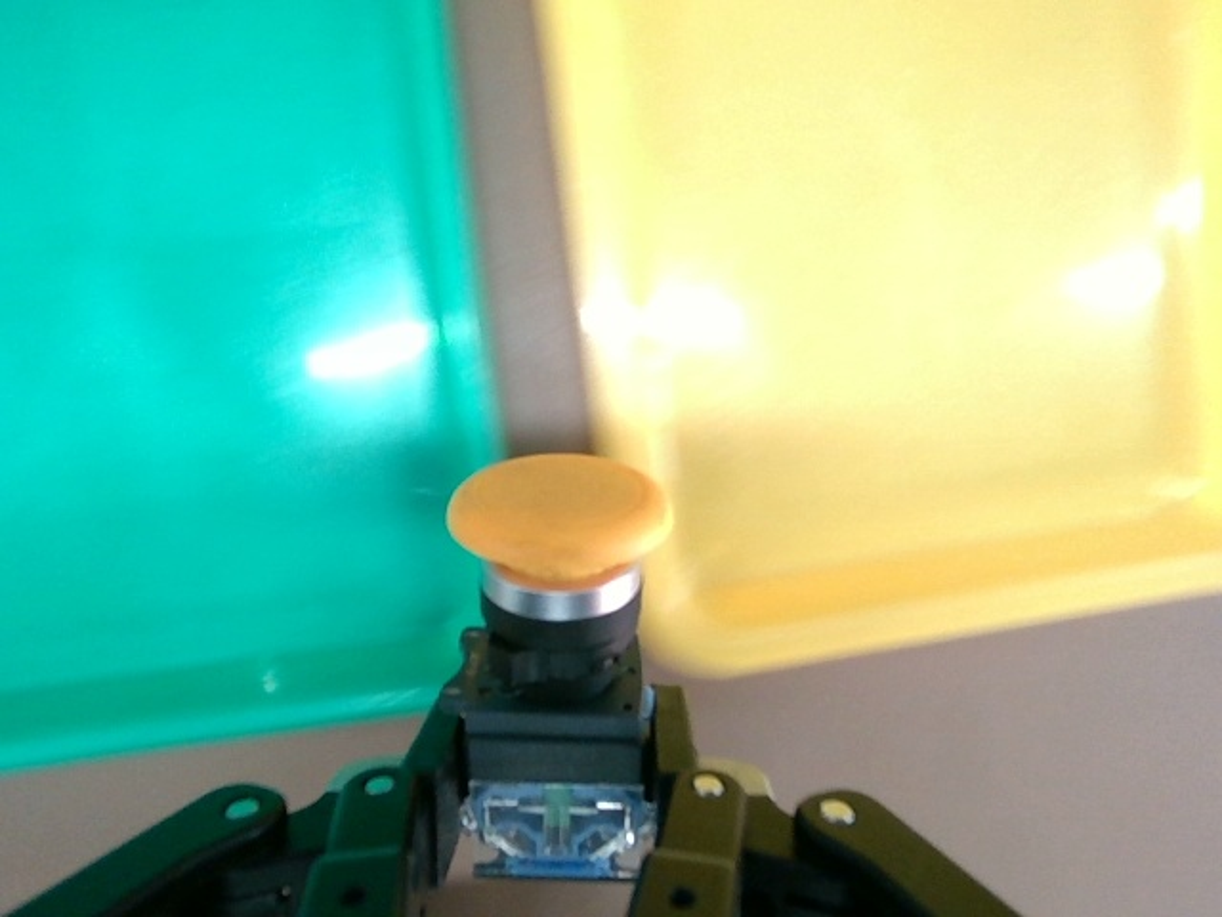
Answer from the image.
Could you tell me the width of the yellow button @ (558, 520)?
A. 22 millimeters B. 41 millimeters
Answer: B
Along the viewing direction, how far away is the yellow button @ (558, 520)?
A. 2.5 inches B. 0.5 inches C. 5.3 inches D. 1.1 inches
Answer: C
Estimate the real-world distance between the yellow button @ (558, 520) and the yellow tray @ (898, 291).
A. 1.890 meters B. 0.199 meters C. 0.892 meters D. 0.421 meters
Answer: B
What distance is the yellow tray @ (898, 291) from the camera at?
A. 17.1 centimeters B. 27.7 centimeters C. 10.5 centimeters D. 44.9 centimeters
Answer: B
